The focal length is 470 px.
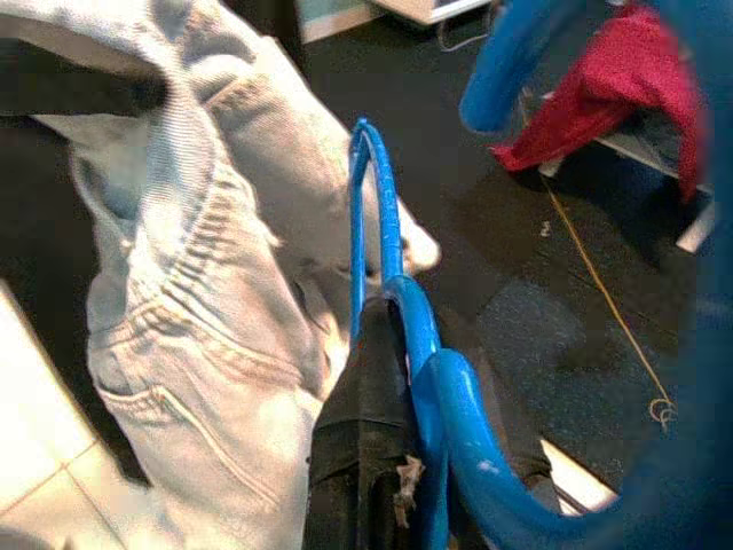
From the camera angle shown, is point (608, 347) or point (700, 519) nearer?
point (700, 519)

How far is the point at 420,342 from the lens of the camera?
74 mm

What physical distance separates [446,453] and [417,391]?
10mm

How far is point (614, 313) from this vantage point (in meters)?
1.081

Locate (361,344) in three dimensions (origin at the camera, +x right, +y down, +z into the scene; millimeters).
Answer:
(-1, 13, 80)

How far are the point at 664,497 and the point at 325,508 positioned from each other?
0.049 meters

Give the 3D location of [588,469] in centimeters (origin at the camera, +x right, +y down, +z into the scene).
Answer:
(41.9, 37.6, 87.4)

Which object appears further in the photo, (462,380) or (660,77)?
(660,77)

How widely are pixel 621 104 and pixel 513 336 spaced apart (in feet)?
1.900

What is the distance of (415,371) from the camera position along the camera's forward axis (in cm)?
7.1

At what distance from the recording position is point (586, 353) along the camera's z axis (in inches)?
39.89

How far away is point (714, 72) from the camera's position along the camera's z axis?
69 millimetres

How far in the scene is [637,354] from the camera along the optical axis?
1019mm

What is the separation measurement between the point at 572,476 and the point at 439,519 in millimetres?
954

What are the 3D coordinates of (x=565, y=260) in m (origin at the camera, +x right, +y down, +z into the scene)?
(0.502, -0.027, 1.172)

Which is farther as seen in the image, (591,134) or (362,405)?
(591,134)

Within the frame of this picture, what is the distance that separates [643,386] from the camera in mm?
975

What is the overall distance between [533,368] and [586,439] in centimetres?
16.6

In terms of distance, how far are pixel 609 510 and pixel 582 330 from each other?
1.086 m

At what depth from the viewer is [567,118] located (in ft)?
3.754

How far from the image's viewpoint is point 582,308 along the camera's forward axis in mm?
1084
